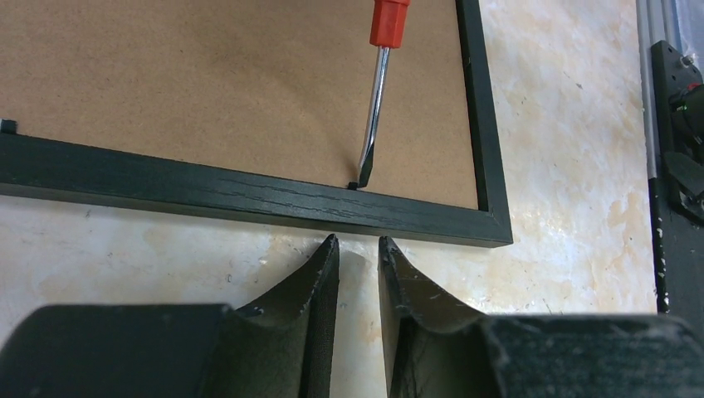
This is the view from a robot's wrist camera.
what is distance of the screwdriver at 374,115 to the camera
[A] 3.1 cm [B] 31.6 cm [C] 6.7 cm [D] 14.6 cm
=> D
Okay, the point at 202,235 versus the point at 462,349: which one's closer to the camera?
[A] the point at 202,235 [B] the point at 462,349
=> B
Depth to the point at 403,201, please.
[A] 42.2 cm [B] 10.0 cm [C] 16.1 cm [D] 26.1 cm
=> C
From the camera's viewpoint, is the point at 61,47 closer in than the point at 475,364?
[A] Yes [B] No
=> B
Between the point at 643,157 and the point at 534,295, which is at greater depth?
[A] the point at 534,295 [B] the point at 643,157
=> B
